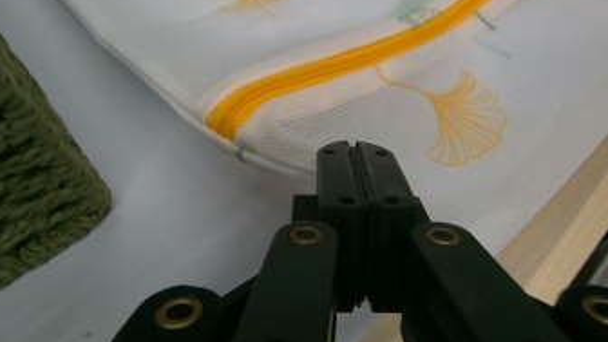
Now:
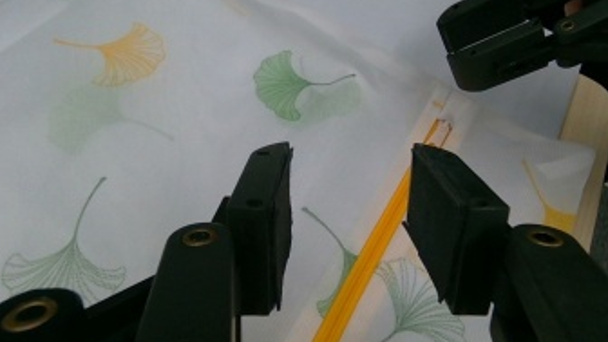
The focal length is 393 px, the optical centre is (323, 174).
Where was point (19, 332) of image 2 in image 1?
on the gripper
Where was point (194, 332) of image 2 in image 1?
on the gripper
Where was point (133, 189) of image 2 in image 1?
out of view
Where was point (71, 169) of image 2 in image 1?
out of view
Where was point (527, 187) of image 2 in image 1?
out of view
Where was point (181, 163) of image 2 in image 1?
out of view
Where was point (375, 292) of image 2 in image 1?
out of view
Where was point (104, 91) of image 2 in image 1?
out of view
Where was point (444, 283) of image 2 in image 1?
on the gripper
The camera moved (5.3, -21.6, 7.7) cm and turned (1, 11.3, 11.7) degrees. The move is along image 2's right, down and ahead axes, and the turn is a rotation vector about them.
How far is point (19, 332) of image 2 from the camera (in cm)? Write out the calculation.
Match in image 1: it moves with the camera, so can't triangulate
Depth by eye ≈ 5.3 cm
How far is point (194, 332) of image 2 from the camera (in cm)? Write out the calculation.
Match in image 1: it moves with the camera, so can't triangulate
Depth by eye ≈ 5.3 cm
